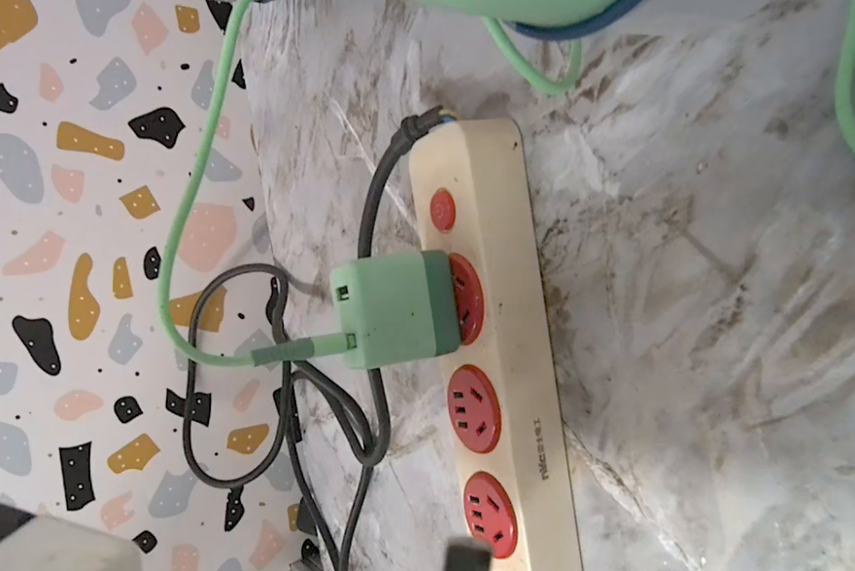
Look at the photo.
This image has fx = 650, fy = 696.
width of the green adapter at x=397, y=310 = 0.05 meters
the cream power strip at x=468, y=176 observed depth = 0.26 meters
